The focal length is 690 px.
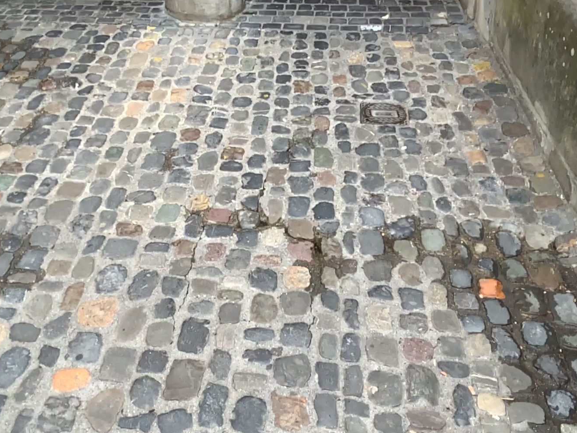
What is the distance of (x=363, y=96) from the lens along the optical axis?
10.4 feet

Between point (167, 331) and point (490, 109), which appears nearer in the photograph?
point (167, 331)

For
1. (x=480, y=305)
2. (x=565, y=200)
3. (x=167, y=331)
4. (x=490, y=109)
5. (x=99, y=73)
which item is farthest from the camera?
(x=99, y=73)

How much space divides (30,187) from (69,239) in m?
0.38

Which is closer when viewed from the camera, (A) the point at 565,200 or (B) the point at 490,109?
(A) the point at 565,200

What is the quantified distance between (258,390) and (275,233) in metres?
0.68

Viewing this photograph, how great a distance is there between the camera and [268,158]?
2.75 m

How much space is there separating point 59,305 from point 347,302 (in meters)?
0.87

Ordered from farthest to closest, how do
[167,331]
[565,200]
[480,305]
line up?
[565,200] > [480,305] > [167,331]

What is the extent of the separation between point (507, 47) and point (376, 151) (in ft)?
2.75

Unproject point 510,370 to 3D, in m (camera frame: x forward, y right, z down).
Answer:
(1.94, 0.60, 0.42)

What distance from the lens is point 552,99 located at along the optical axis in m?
2.56

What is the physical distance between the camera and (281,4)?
4.01 m

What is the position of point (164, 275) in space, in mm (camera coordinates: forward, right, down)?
(2189, -396, 189)

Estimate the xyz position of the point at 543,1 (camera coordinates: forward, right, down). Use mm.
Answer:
(2683, 972, -823)

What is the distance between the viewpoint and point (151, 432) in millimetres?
1726

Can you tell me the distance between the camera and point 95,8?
13.1 ft

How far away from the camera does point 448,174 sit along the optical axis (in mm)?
2686

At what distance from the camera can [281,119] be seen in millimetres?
2989

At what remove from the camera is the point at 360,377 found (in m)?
1.89

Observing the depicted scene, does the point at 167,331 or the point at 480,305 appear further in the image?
the point at 480,305

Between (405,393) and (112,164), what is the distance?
1464mm

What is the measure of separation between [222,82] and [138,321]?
1544mm
